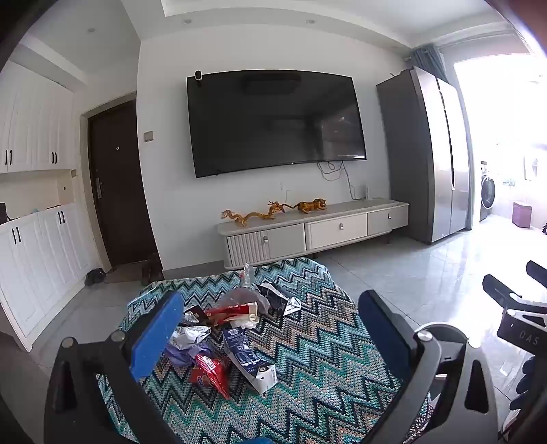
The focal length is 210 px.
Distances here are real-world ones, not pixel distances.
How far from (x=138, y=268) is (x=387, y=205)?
2.715m

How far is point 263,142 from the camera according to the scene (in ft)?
5.283

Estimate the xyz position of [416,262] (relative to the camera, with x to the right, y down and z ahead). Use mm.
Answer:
(1216, 271, 1425)

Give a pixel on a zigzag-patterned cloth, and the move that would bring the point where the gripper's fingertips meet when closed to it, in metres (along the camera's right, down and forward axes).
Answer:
[325,358], offset (0.096, 0.191, 0.181)

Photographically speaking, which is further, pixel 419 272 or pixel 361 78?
pixel 361 78

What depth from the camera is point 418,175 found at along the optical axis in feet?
5.339

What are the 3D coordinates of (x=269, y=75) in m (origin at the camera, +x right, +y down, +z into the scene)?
(-0.013, -1.344, 1.464)

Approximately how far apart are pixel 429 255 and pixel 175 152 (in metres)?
2.379

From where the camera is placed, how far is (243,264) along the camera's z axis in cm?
156.2

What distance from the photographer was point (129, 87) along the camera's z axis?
153.3cm

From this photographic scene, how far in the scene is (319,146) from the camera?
1.730 meters

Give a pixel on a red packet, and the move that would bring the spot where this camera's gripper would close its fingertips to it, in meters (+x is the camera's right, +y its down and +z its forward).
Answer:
[236, 313], offset (-0.073, 0.141, 0.287)

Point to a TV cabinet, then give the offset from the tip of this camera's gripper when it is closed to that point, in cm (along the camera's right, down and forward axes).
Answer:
(315, 232), offset (35.4, -1.5, 152.4)

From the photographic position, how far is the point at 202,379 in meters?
0.268

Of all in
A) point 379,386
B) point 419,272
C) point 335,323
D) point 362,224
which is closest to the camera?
point 379,386

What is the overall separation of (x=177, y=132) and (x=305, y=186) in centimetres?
121.5

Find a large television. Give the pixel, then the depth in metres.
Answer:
(273,119), 1.577 metres

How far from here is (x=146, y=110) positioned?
1369 mm

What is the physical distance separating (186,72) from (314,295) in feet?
6.453

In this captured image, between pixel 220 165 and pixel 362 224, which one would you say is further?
pixel 362 224

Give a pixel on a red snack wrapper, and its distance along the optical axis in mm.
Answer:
[210, 374], 249 mm

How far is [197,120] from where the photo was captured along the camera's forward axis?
56.20 inches
